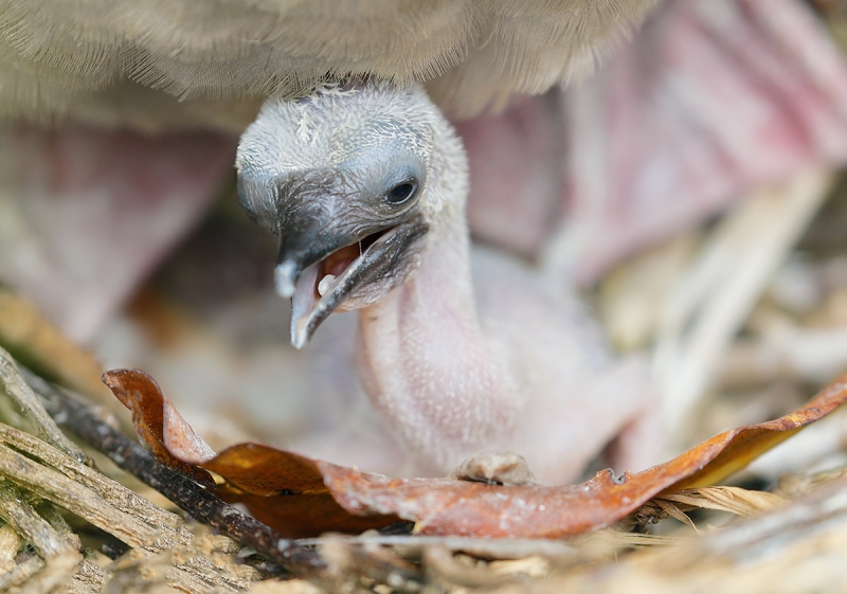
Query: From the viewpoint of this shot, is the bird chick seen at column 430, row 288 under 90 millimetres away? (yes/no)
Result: No
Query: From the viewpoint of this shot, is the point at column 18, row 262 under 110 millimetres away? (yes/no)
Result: No
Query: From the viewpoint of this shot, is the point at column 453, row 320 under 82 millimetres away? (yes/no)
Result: No
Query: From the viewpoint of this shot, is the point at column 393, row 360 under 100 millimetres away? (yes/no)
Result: No
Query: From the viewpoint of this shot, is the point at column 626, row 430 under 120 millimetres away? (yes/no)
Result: No
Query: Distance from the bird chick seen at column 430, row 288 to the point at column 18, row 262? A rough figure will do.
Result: 9 centimetres
